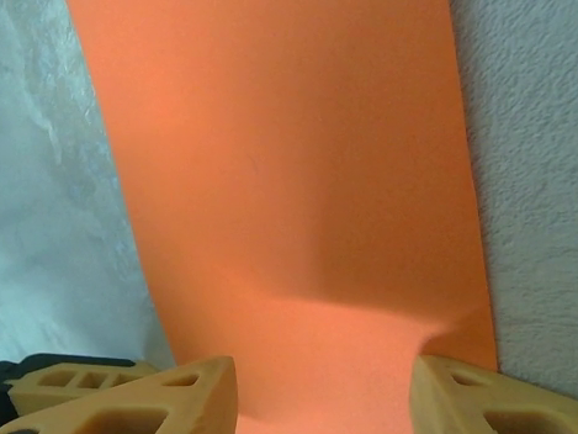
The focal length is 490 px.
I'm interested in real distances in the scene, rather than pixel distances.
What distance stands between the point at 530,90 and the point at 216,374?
6.5 centimetres

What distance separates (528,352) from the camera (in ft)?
0.243

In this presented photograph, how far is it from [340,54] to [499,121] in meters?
0.026

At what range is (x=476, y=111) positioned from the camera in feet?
0.213

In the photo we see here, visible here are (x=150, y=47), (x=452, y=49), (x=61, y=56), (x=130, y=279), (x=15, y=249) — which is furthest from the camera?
(x=15, y=249)

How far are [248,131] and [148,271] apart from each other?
75 mm

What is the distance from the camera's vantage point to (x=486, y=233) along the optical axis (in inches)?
2.80

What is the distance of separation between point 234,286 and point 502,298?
2.61 inches

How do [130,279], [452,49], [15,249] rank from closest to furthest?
[452,49] < [130,279] < [15,249]

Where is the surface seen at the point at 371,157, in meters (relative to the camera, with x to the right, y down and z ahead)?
(0.013, -0.010, 0.078)

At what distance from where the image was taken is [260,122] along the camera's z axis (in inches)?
3.62

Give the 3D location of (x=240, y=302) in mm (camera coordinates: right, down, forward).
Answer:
(-12, 21, 121)

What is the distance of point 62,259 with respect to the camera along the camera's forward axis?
203 mm

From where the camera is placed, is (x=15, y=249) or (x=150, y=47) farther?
(x=15, y=249)

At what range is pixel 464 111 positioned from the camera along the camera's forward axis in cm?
6.6

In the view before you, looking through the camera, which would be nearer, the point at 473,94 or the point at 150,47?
the point at 473,94

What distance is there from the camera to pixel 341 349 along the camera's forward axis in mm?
102

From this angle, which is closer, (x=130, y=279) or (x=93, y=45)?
(x=93, y=45)

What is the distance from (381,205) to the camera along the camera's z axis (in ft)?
0.264

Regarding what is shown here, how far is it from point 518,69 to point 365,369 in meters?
0.066

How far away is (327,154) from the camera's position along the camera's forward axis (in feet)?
0.275

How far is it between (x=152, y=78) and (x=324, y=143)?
0.050 m

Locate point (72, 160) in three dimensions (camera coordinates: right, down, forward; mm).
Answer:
(-69, -18, 160)
